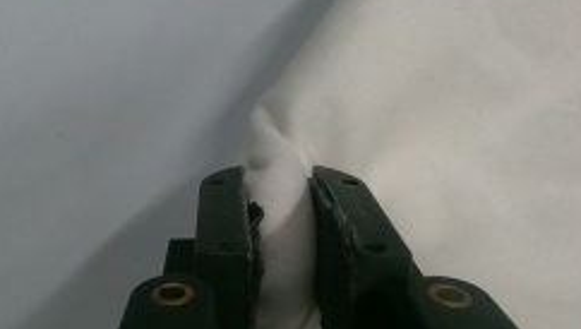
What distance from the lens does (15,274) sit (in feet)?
0.344

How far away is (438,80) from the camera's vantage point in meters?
0.099

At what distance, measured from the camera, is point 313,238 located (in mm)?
83

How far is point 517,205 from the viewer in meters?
0.100

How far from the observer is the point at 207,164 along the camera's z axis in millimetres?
128

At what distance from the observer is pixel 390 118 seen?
0.094 metres

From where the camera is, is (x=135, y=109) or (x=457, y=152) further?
(x=135, y=109)

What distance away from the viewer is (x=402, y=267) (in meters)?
0.068

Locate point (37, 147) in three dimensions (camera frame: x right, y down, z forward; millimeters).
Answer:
(-61, -4, 120)

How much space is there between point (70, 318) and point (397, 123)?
0.076m

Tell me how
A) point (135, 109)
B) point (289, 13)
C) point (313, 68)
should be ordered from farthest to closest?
point (289, 13)
point (135, 109)
point (313, 68)

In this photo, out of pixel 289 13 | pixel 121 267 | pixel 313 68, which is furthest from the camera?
pixel 289 13

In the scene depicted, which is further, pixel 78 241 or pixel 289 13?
pixel 289 13

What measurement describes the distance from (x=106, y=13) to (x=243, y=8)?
0.131 feet

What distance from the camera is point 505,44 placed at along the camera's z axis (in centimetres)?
10.6

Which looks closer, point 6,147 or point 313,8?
point 6,147

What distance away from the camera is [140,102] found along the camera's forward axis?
5.21 inches

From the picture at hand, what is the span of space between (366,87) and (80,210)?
0.069 meters

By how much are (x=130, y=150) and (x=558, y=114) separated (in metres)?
0.093

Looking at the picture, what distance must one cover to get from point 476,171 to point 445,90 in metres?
0.016

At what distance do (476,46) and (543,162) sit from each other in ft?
0.082

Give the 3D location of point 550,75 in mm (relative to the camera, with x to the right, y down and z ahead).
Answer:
(50, -17, 108)

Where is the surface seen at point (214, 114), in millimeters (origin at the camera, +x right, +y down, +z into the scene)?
(-20, -13, 136)
